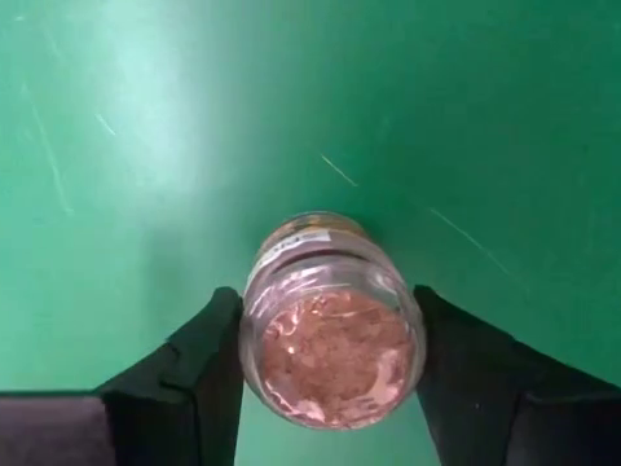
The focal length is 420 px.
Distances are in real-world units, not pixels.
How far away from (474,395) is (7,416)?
0.217ft

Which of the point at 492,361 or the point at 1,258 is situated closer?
the point at 492,361

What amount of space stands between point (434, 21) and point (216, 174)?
0.082 meters

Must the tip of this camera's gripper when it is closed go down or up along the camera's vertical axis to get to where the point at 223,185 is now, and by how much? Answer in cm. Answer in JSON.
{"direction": "up", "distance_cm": 3.6}

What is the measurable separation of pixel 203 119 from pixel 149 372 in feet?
0.295

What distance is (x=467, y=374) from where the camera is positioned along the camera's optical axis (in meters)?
0.073

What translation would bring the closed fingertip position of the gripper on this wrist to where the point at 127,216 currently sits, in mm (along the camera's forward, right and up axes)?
(28, -65, 26)

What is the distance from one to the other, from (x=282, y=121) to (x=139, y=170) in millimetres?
49

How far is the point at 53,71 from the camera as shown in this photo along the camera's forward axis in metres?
0.126

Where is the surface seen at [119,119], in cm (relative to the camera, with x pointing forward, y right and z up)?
(13.0, -6.1, 3.6)

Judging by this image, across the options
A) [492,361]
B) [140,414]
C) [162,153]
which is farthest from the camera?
[162,153]

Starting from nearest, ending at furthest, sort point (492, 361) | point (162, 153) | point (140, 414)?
point (140, 414), point (492, 361), point (162, 153)

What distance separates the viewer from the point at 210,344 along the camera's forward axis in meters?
0.071

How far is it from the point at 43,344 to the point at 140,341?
1.46 inches

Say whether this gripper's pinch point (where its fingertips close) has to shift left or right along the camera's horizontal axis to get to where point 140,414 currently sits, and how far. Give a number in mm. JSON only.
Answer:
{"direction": "left", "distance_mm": 21}

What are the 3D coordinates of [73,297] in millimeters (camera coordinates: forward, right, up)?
(144, -85, -23)

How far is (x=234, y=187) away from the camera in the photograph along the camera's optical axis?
13.6cm

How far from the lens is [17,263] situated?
0.140 m

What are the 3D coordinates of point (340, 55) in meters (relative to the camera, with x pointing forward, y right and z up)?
(0.130, 0.009, 0.054)

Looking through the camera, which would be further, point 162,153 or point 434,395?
point 162,153

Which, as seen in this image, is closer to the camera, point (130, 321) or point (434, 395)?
point (434, 395)

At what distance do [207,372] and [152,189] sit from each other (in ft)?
0.289

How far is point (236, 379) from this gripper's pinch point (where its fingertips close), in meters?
0.033

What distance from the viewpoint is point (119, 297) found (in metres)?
0.145

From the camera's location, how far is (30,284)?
14.2 centimetres

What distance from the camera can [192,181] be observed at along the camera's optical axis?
135mm

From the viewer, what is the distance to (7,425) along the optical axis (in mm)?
34
